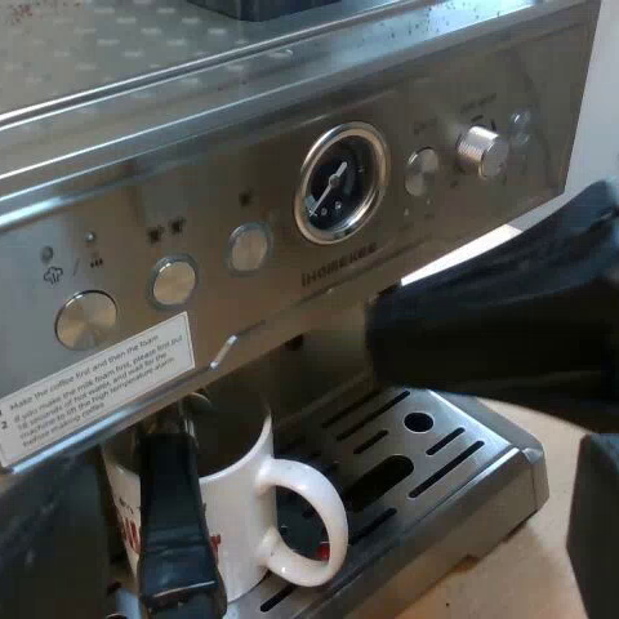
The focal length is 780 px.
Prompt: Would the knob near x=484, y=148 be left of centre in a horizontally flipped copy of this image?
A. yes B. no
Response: A.

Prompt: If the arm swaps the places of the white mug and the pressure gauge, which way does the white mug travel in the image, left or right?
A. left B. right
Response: B.

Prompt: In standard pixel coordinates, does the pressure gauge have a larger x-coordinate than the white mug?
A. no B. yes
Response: B.

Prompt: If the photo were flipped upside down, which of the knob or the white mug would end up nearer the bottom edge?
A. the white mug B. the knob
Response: B.

